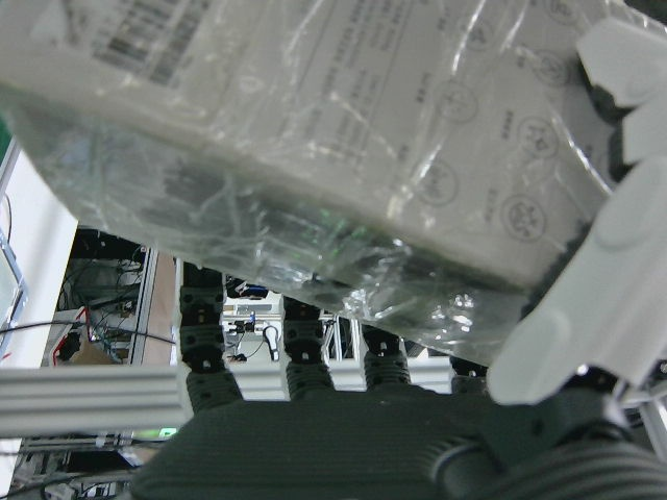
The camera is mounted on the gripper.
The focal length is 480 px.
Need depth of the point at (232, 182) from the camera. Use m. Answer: 0.106 metres
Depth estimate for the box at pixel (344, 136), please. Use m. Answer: 0.105 metres
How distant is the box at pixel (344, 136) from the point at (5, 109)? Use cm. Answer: 7.3 centimetres
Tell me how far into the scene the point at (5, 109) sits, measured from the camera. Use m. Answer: 0.104 metres
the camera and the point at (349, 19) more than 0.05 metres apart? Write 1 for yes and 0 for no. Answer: 1
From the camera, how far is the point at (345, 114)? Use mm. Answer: 106 millimetres
